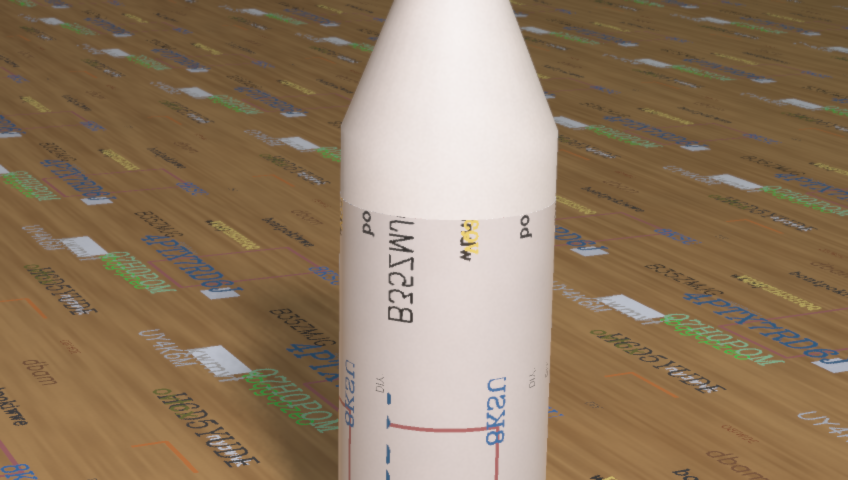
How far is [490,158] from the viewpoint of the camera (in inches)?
16.95

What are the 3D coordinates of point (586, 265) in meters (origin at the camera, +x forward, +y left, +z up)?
(0.772, -0.067, -0.011)

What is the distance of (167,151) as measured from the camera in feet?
3.203

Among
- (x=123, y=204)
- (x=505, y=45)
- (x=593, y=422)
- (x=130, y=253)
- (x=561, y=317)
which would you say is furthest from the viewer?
(x=123, y=204)

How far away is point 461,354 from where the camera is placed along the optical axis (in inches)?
17.35

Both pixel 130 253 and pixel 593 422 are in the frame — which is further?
pixel 130 253

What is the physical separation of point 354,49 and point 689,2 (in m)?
0.409

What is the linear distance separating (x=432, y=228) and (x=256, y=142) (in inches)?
22.81

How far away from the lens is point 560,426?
585mm

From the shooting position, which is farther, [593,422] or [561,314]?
[561,314]

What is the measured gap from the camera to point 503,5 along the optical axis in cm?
44.0

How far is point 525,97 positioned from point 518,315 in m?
0.052

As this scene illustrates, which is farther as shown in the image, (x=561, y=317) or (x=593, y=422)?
(x=561, y=317)

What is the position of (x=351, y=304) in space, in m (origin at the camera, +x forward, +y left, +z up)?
(0.451, 0.018, -0.016)

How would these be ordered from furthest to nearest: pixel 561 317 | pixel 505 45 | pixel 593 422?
pixel 561 317, pixel 593 422, pixel 505 45

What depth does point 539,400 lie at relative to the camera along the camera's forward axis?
45.8 cm

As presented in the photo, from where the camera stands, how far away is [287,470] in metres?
0.545

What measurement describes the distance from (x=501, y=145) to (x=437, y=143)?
1.5 cm

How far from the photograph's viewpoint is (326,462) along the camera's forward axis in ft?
1.811

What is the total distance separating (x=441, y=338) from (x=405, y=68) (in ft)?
0.210

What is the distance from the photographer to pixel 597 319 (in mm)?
698

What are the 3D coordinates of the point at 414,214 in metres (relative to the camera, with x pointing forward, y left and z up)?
(0.433, 0.002, 0.006)

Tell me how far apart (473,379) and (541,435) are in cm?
3.0
